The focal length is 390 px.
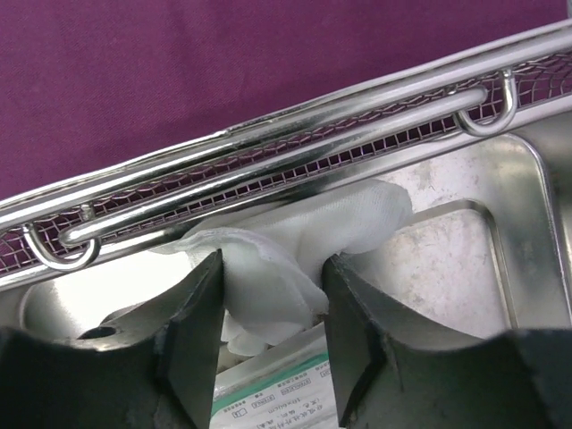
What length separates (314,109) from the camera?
3.54 inches

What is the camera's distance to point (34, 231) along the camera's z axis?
0.299 feet

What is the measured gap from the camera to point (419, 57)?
159 mm

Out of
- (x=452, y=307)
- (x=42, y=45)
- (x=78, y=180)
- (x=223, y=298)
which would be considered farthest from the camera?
(x=452, y=307)

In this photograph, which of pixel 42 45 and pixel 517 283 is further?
pixel 517 283

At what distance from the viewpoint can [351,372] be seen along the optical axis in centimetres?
7.6

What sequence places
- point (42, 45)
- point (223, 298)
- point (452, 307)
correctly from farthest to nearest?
point (452, 307) → point (42, 45) → point (223, 298)

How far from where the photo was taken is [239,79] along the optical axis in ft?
0.50

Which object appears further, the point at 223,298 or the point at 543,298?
the point at 543,298

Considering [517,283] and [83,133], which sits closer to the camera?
[83,133]

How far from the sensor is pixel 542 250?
17.1cm

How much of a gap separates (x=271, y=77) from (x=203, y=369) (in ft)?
0.37

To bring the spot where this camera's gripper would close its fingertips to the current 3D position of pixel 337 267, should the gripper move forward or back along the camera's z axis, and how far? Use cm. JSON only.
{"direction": "back", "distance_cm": 2.7}

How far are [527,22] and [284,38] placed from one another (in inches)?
4.01

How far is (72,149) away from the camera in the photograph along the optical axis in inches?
5.91

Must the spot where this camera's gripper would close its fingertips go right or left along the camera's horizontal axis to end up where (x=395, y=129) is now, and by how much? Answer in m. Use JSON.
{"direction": "right", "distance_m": 0.032}

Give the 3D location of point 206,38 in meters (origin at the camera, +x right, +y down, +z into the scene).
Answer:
(-0.031, -0.069, 0.150)

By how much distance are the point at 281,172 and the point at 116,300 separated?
3.88 inches

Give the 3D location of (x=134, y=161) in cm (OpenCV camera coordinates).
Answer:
(-3.5, -1.2, 8.8)

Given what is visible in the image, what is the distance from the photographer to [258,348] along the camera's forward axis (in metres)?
0.15

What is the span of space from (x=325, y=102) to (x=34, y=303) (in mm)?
145

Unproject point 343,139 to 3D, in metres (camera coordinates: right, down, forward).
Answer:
(0.014, -0.018, 0.095)

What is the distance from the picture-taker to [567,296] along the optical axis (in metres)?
0.17

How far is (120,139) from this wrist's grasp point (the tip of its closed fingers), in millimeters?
77

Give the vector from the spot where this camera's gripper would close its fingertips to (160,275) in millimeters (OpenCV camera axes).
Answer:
(-46, 7, 5)

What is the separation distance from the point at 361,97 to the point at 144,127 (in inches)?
3.79

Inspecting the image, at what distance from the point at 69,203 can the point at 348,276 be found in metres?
0.08
